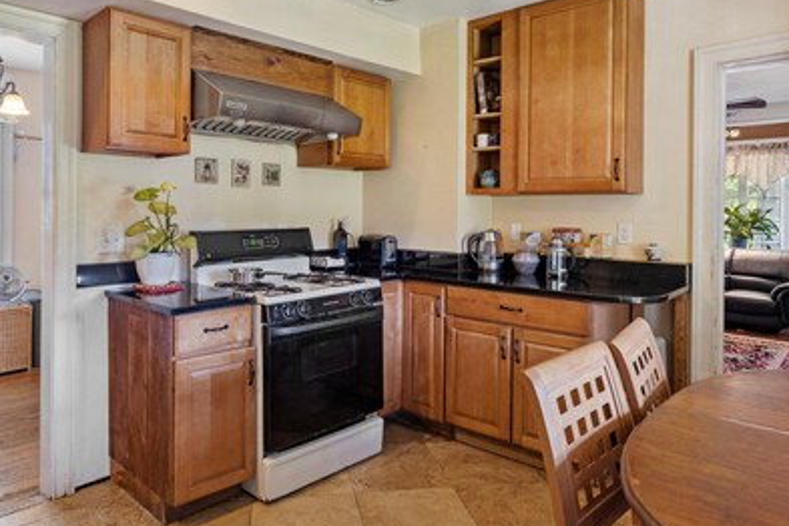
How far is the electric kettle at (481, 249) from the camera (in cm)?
335.7
